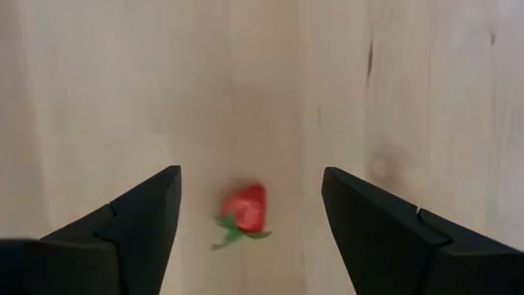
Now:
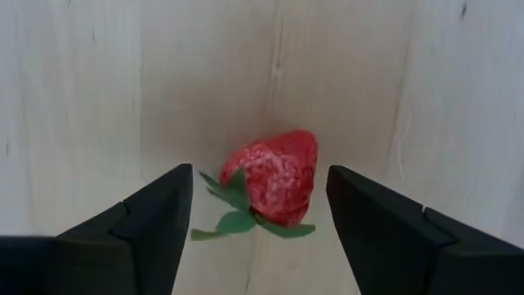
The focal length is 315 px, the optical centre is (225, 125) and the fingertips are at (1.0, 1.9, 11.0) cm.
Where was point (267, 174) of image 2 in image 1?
[243, 211]
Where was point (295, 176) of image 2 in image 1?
[258, 209]
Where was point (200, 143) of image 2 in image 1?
[207, 199]
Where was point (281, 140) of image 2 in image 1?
[247, 193]
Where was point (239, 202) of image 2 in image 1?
[232, 226]
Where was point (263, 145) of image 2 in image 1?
[239, 197]
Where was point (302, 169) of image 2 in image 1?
[261, 206]
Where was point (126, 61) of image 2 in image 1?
[162, 161]
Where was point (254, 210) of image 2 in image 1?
[239, 228]
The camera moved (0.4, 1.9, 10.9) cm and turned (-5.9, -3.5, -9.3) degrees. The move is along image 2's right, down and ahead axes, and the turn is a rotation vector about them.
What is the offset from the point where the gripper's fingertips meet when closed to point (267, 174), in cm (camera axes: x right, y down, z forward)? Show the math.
Same point in image 1: (243, 211)
Lens distortion: small
With the camera's turn undone = (243, 211) rotated by (5.9, 3.5, 9.3) degrees = (250, 181)
Parallax in x = 250 - 267 = -17 px
Pixels from centre = 250 - 225 = 25 px
Depth = (focal length * move right - pixels from centre * move ahead) / parallax = (315 * 0.4 - 25 * 10.9) / (-17) = (126 - 272.5) / (-17) = -146.5 / (-17) = 8.6 cm
Right of the camera = (x - centre x) * depth / focal length = (267 - 225) * 8.6 / 315 = 1.1 cm
Down from the camera = (y - centre y) * depth / focal length = (174 - 125) * 8.6 / 315 = 1.3 cm
From the fingertips = (right, down, depth) - fingertips = (1.1, 1.3, 8.6) - (1.0, 1.9, 11.0) = (0.1, -0.6, -2.4) cm
If I closed now, would that point be between the fingertips? maybe
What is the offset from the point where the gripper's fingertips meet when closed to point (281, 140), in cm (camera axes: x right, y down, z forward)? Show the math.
Same point in image 1: (247, 193)
Lens distortion: small
With the camera's turn undone = (247, 193) rotated by (5.9, 3.5, 9.3) degrees = (257, 164)
Parallax in x = 257 - 281 = -24 px
Pixels from centre = 257 - 225 = 32 px
Depth = (focal length * move right - pixels from centre * move ahead) / parallax = (315 * 0.4 - 32 * 10.9) / (-24) = (126 - 348.8) / (-24) = -222.8 / (-24) = 9.3 cm
Right of the camera = (x - centre x) * depth / focal length = (281 - 225) * 9.3 / 315 = 1.7 cm
Down from the camera = (y - centre y) * depth / focal length = (140 - 125) * 9.3 / 315 = 0.4 cm
From the fingertips = (right, down, depth) - fingertips = (1.7, 0.4, 9.3) - (1.0, 1.9, 11.0) = (0.7, -1.5, -1.7) cm
If I closed now, would that point be between the fingertips? no
